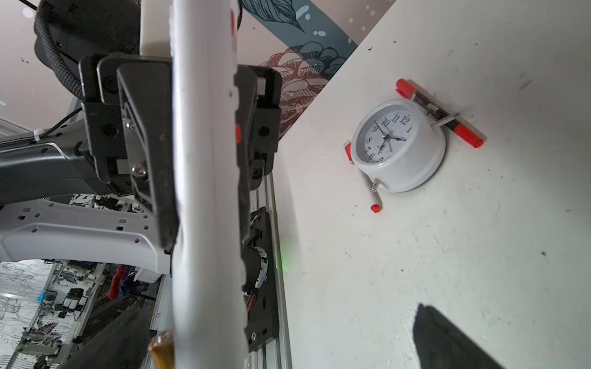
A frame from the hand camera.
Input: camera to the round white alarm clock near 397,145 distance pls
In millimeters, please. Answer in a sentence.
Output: Along the camera's viewing axis, the round white alarm clock near 397,145 is 274 mm out.
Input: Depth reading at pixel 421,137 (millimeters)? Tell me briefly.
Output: Pixel 421,137 appears at a camera distance of 257 mm.
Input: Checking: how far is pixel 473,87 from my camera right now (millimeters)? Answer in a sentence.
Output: In this image, the depth of pixel 473,87 is roughly 277 mm.
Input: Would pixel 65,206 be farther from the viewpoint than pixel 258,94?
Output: Yes.
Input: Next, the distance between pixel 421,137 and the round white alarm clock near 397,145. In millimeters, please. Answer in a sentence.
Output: A straight line from pixel 421,137 to the round white alarm clock near 397,145 would be 24 mm long.
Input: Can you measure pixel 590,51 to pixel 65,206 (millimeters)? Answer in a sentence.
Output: The segment joining pixel 590,51 and pixel 65,206 has a length of 528 mm.
